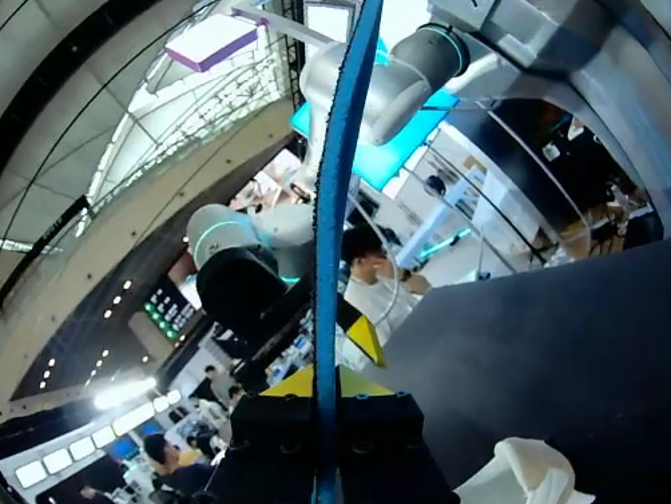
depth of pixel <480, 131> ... 159.5 centimetres
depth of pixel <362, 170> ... 138.9 centimetres
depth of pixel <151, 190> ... 507.0 centimetres
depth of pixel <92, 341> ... 493.9 centimetres
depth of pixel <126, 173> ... 453.9 centimetres
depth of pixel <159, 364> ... 582.5 centimetres
